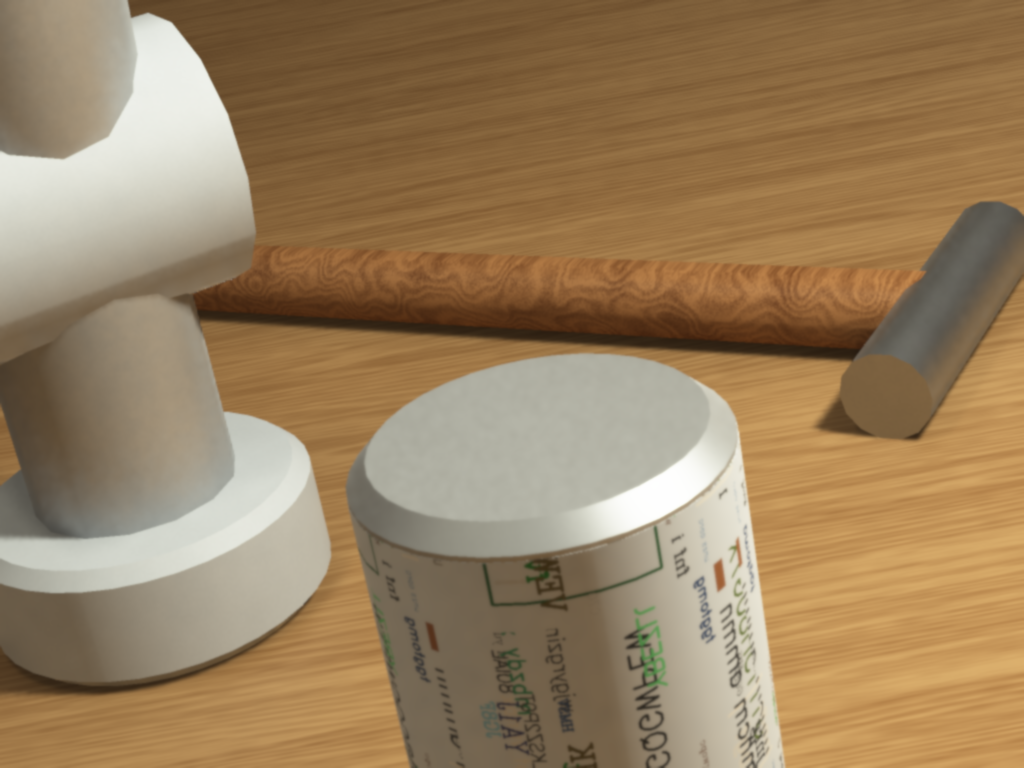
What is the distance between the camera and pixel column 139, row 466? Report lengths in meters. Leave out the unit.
0.507
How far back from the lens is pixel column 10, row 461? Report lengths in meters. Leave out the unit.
0.649
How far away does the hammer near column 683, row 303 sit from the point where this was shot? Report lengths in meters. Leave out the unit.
0.626
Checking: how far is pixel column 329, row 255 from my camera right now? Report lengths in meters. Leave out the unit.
0.696
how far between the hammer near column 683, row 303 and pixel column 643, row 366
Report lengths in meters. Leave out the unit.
0.282
